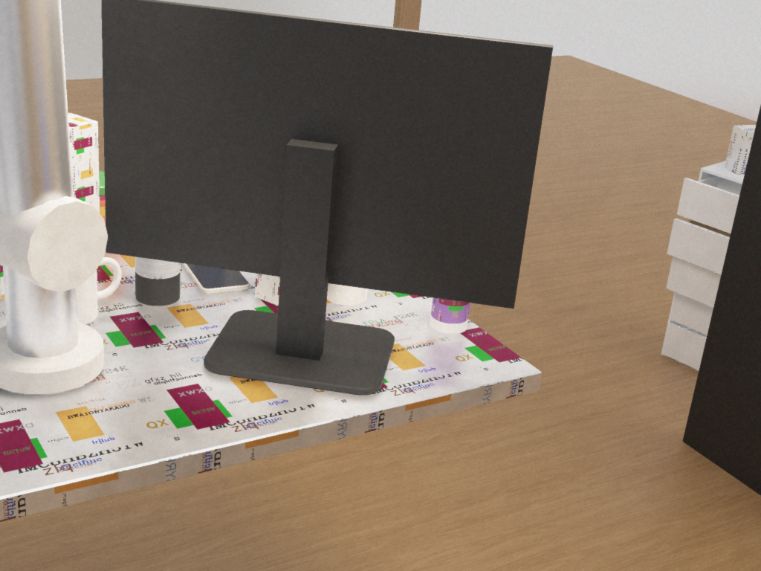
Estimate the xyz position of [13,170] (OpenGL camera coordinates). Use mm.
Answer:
(-388, 121, -1149)

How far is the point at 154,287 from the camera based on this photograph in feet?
4.778

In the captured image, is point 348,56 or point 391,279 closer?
point 348,56

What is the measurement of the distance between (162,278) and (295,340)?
0.232m

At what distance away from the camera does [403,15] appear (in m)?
4.233

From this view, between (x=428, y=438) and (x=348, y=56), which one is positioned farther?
(x=428, y=438)

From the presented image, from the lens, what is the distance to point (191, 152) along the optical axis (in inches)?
50.76

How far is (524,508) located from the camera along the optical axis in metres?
2.630

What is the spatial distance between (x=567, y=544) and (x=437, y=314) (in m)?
1.244

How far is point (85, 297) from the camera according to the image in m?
1.386

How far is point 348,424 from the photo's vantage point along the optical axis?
1.254 meters

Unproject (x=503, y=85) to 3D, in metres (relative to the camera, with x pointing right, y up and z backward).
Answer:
(0.136, 0.221, -1.206)

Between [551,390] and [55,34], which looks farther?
[551,390]

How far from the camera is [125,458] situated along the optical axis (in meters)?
1.135

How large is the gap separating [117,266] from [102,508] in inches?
48.04

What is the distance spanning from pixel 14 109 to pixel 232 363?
39.4cm

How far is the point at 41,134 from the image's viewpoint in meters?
1.137
